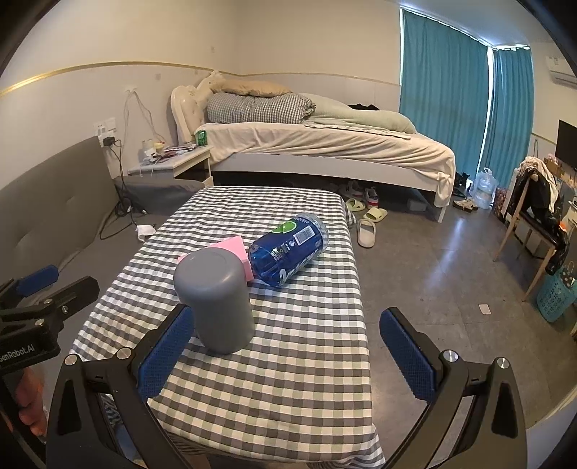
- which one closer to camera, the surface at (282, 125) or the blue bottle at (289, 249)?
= blue bottle at (289, 249)
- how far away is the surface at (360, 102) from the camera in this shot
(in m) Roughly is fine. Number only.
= 2.33
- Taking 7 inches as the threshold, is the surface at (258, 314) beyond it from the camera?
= yes
